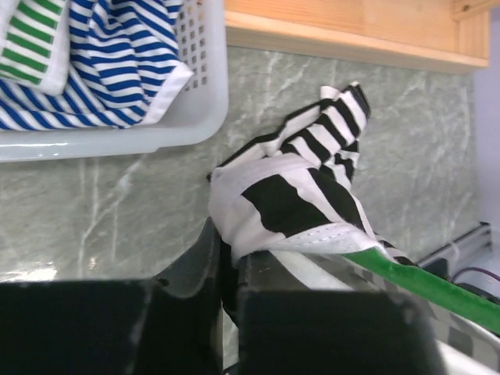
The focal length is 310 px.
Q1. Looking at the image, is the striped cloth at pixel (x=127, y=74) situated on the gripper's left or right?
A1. left

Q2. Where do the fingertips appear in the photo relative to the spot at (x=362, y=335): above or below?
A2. above

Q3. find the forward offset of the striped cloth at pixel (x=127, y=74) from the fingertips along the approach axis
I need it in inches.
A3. 4.4 inches

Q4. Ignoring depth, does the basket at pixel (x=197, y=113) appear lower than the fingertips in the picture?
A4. no

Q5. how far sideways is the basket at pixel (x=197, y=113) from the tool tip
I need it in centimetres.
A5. 4.0 centimetres to the left

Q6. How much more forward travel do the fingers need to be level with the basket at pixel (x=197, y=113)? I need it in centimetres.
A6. 13.2 centimetres

